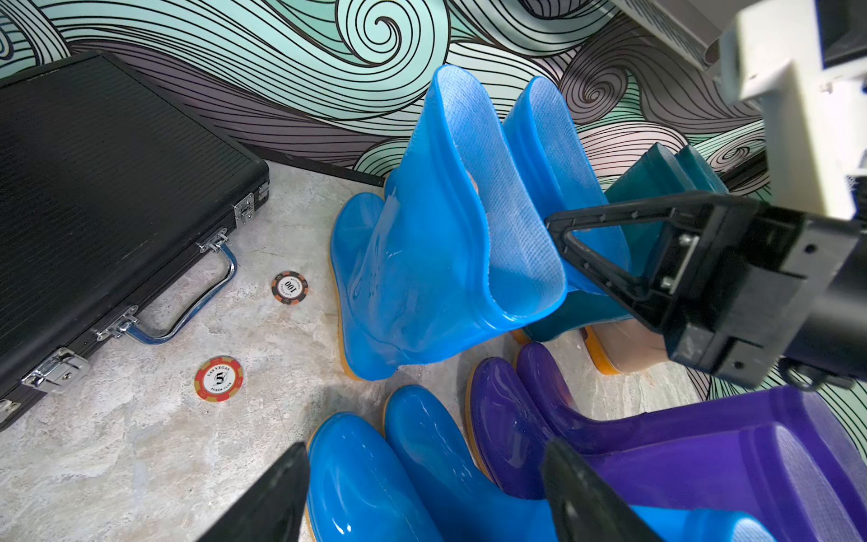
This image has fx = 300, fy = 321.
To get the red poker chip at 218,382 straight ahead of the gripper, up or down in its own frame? For pointing at the red poker chip at 218,382, the required vertical shift in gripper coordinates is down.
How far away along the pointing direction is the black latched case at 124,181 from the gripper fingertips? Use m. 0.227 m along the approach axis.
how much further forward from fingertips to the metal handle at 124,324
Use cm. Around 15.5 cm forward.
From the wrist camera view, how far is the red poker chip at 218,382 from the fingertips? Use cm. About 29.0 cm from the red poker chip at 218,382.
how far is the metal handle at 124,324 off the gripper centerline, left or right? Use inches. I'd say 10.3 in to the left.
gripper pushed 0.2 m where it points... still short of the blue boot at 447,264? no
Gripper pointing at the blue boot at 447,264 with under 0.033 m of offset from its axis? yes
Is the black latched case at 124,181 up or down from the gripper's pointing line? In gripper coordinates, the vertical direction toward the black latched case at 124,181 is up.
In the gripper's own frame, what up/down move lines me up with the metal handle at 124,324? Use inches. For the arm to point straight at the metal handle at 124,324, its up/down shift in the gripper frame is 2.6 in down.
